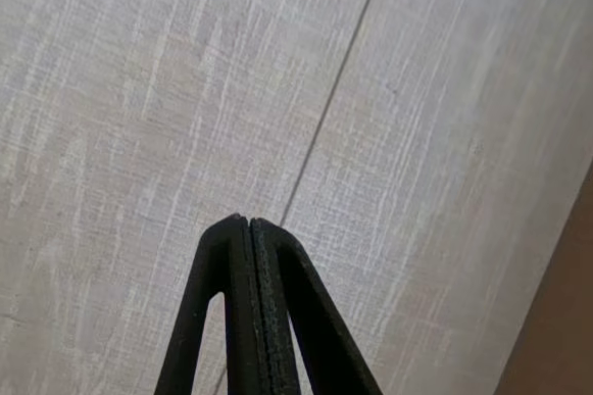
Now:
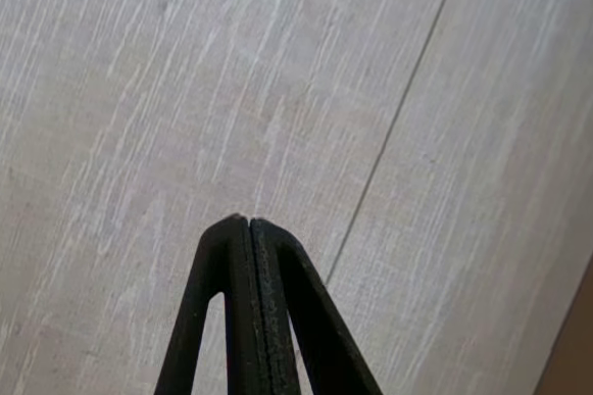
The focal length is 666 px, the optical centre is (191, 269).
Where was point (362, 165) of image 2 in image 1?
[315, 97]
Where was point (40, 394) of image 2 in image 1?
out of view
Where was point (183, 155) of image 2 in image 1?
[105, 87]
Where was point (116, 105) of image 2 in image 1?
[24, 28]
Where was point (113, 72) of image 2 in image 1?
out of view
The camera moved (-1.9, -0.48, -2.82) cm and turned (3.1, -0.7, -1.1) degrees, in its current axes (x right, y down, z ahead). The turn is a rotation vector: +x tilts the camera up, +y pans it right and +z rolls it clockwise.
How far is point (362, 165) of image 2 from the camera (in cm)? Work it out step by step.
Same point in image 1: (315, 97)
Lens distortion: small
Without the rotation = (315, 97) rotated by (-3.1, 0.7, 1.1) degrees = (325, 137)
Disparity in x = 325 - 362 = -37 px
Pixels from centre = 325 - 191 = 134 px
Depth = (focal length · move right - pixels from centre · move ahead) / disparity = (666 · (-1.9) - 134 · (-2.82)) / (-37) = (-1265.4 - (-377.88)) / (-37) = -887.52 / (-37) = 24.0 cm
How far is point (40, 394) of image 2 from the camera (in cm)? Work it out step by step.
Same point in image 1: out of view, so can't triangulate
Depth ≈ 23.4 cm
